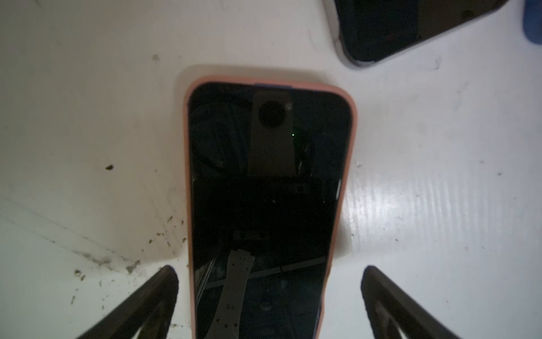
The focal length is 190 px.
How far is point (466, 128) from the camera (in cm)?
9.1
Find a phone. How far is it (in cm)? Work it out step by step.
Pixel: (264, 191)
Edges: (187, 207), (341, 207)
Apparent size = 341 - 187 = 154 px
True size ≈ 7.4 cm
Depth = focal length × true size / apparent size = 190 × 7.4 / 154 = 9.1 cm
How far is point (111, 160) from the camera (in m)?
0.095
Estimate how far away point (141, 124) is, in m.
0.091
